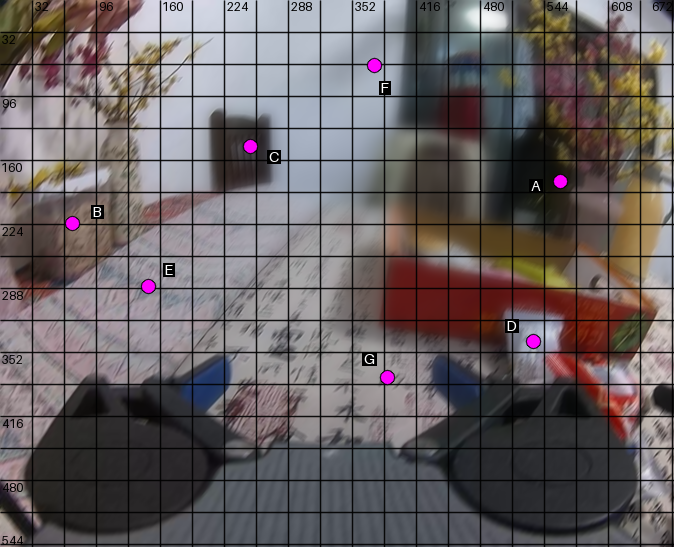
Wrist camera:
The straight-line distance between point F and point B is 1923mm.
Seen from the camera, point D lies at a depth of 217mm.
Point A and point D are 3840mm apart.
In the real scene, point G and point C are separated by 1058mm, point to point.
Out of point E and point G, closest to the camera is point G.
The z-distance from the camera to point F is 1613mm.
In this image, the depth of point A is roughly 2864mm.
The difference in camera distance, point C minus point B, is 777mm.
